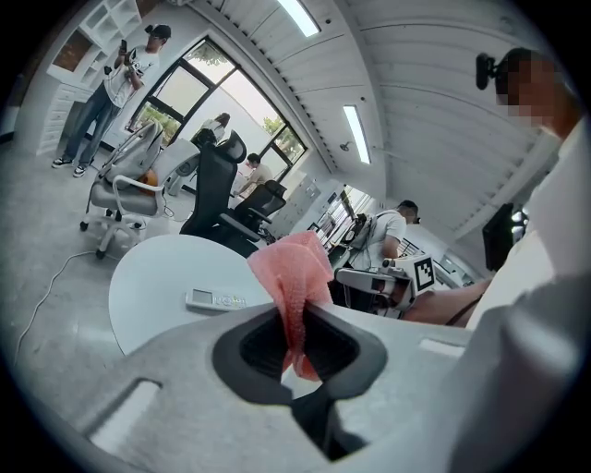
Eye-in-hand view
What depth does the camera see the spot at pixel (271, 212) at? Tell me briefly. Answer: Around 1.80 metres.
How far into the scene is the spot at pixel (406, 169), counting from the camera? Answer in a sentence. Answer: The spot at pixel (406, 169) sits about 2.11 metres away.
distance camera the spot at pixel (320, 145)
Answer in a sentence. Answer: The spot at pixel (320, 145) sits about 3.52 metres away.
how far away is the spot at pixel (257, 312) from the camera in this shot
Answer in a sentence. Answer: I'd say 0.08 metres.
